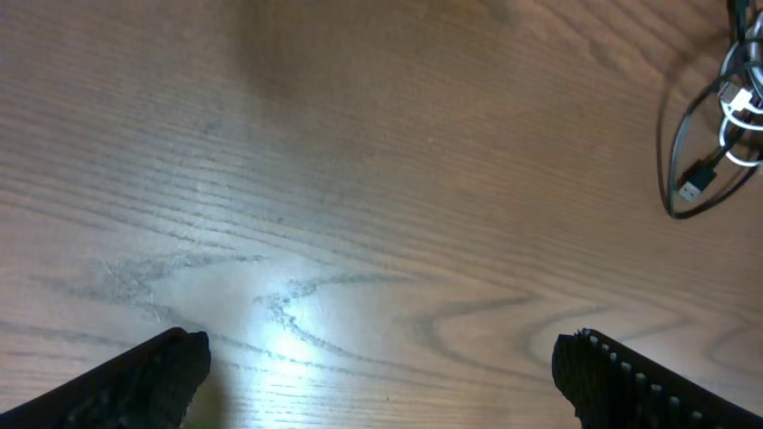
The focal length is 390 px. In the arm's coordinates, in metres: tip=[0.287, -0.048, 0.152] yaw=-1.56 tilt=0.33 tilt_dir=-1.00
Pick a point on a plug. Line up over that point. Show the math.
Plug: at (700, 174)
Where the gripper would land: (310, 198)
Offset right in the image ~ 0.320 m
Offset up in the image ~ 0.006 m
Image right, in the arm's axes = (cos(yaw), sin(yaw)) = (cos(-1.56), sin(-1.56)) = (0.011, -1.000)
Image up, in the arm's axes = (-sin(yaw), cos(yaw)) = (1.000, 0.011)
Move = offset right * image right + offset up * image up = 0.320 * (0.011, -1.000) + 0.006 * (1.000, 0.011) = (0.010, -0.320) m
New position = tip + move = (0.287, -0.048) + (0.010, -0.320) = (0.297, -0.368) m
Length of the move = sqrt(0.010**2 + (-0.320)**2) = 0.320 m
Lined up to begin with (within 0.02 m)? 0.320 >= 0.02, so no
